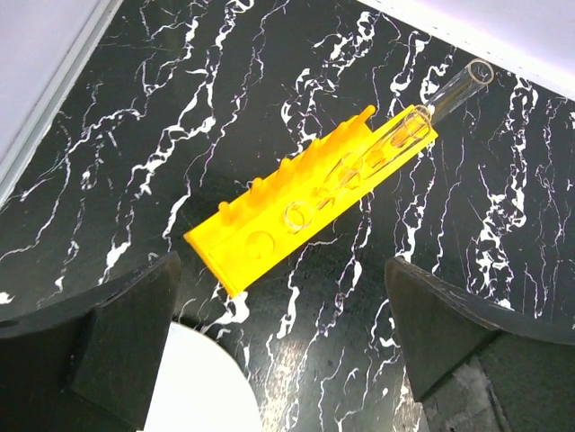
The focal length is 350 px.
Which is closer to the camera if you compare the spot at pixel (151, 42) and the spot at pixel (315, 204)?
The spot at pixel (315, 204)
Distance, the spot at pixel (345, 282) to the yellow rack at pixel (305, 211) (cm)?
Approx. 12.7 centimeters
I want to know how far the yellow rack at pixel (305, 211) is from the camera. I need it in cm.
Approx. 27.6 centimeters
